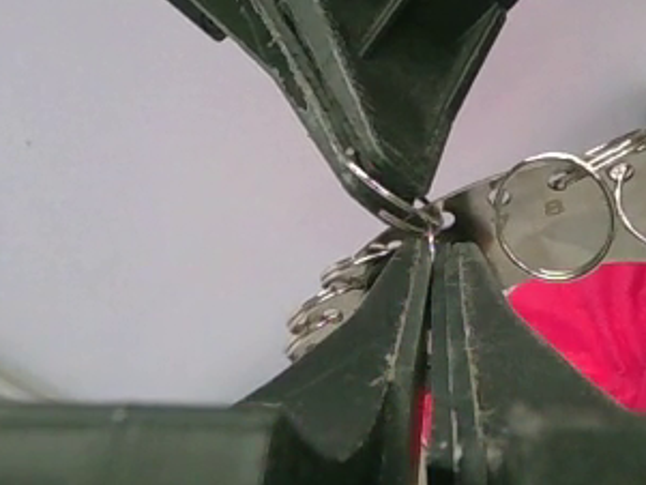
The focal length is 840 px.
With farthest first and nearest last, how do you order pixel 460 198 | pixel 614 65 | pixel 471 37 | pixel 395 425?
pixel 614 65 > pixel 471 37 > pixel 460 198 > pixel 395 425

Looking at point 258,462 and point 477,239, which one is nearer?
point 258,462

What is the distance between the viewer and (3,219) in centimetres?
86.7

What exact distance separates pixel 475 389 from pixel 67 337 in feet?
3.016

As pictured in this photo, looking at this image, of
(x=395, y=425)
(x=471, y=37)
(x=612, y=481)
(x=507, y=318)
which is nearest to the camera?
(x=612, y=481)

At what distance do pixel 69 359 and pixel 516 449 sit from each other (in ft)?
3.218

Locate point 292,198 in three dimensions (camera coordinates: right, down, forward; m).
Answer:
(-0.028, -0.046, 0.866)

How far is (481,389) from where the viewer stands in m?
0.082

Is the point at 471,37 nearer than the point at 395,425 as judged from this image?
No

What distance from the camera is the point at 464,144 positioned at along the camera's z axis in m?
0.838

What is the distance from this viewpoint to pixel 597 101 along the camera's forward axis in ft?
2.676

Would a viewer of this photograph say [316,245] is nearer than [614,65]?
No

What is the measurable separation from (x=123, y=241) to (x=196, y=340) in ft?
0.484

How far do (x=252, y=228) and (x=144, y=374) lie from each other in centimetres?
22.8

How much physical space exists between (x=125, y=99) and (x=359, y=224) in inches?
10.37

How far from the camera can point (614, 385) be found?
61.5cm

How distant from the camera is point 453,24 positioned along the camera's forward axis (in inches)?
8.08

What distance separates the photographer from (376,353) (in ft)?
0.307

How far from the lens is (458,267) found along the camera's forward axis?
126mm

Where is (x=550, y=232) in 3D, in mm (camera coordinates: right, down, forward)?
(42, -2, 152)

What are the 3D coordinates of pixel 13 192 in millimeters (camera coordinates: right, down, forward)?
(-293, -51, 850)

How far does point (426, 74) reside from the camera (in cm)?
18.7

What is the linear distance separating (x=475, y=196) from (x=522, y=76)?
68.3 centimetres
